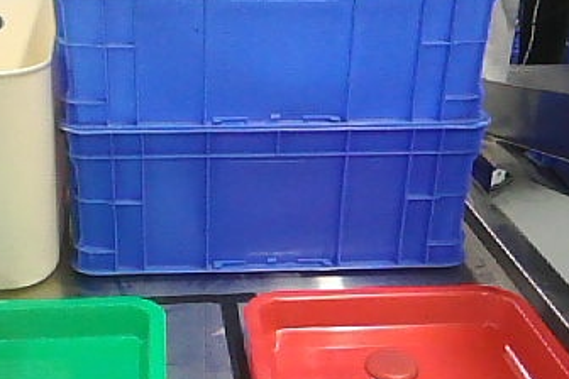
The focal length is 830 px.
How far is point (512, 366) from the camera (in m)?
0.74
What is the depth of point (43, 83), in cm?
76.1
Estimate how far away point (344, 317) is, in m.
0.78
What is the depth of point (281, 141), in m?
0.82
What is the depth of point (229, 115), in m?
0.81
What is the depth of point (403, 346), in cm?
76.4
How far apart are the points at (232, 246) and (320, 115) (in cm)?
16.3
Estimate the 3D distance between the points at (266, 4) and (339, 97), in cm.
11.3
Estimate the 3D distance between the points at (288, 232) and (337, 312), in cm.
11.8
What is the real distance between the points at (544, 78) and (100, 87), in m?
0.66
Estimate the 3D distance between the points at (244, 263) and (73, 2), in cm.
31.2
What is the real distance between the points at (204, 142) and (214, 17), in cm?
12.1
